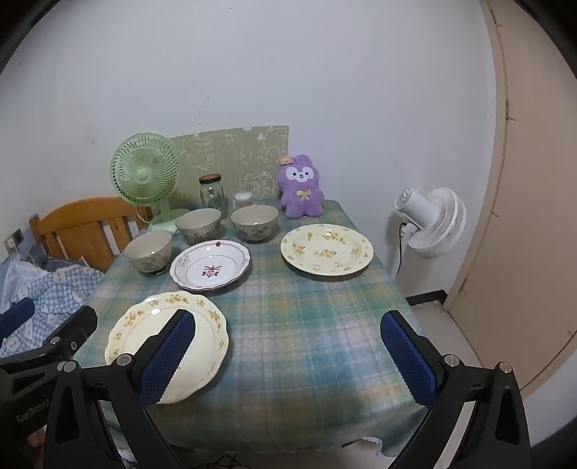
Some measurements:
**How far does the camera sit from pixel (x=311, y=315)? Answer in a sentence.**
Seen from the camera, pixel (x=311, y=315) lies at a depth of 365 mm.

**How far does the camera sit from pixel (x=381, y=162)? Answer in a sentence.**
Seen from the camera, pixel (x=381, y=162) lies at a depth of 795 mm.

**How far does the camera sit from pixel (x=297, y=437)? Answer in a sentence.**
Seen from the camera, pixel (x=297, y=437) lies at a depth of 194 mm.

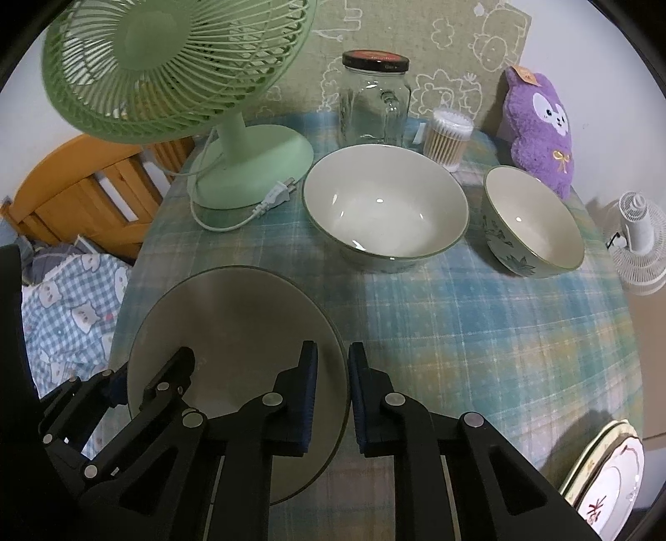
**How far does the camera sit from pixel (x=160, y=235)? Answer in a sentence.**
Seen from the camera, pixel (x=160, y=235) lies at a depth of 252 mm.

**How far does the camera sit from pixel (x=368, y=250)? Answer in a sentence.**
Seen from the camera, pixel (x=368, y=250) lies at a depth of 211 mm.

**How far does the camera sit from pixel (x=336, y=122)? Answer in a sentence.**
Seen from the camera, pixel (x=336, y=122) lies at a depth of 345 mm.

